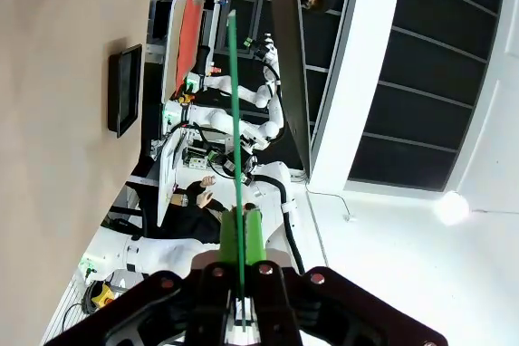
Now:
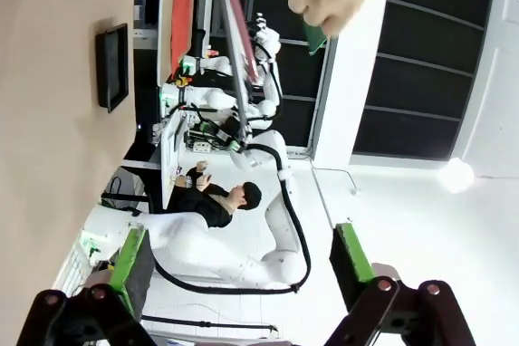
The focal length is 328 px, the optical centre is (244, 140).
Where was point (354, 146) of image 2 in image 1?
[350, 172]
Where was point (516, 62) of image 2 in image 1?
[517, 96]
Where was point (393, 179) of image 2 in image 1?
[387, 207]
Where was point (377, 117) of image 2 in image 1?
[374, 144]
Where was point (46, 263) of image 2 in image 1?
[48, 291]
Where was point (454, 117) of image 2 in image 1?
[451, 148]
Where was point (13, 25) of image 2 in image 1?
[28, 46]
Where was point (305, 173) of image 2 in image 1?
[300, 196]
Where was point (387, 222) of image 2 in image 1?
[378, 250]
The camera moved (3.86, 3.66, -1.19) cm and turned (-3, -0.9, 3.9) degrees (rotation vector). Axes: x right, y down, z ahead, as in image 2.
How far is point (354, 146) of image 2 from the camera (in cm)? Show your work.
Same point in image 1: (350, 172)
Lens distortion: small
Without the rotation = (350, 172) rotated by (3, 0.9, -3.9) degrees = (357, 147)
Disparity in x = 357 − 354 = 3 px, too small to triangulate
Estimated depth ≈ 559.6 cm
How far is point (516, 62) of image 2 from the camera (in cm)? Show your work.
Same point in image 1: (517, 96)
Lens distortion: too large to triangulate
Estimated depth ≈ 381.9 cm
